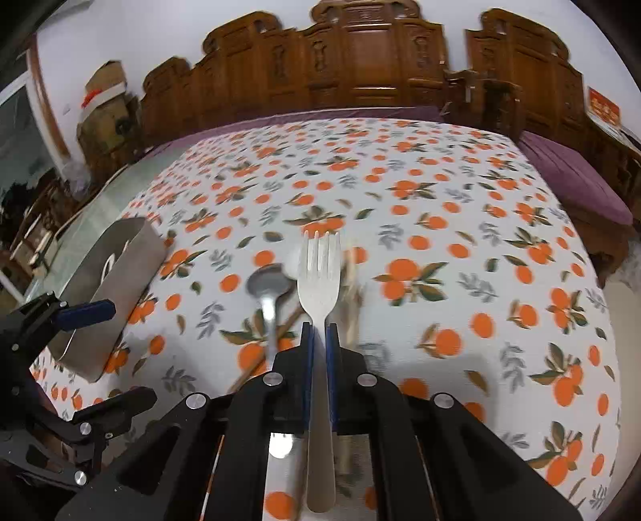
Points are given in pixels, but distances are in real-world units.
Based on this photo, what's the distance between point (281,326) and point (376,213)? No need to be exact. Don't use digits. fifteen centimetres
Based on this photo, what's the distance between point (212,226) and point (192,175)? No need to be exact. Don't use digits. twenty-four centimetres
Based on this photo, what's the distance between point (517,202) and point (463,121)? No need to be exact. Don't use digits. forty-six centimetres
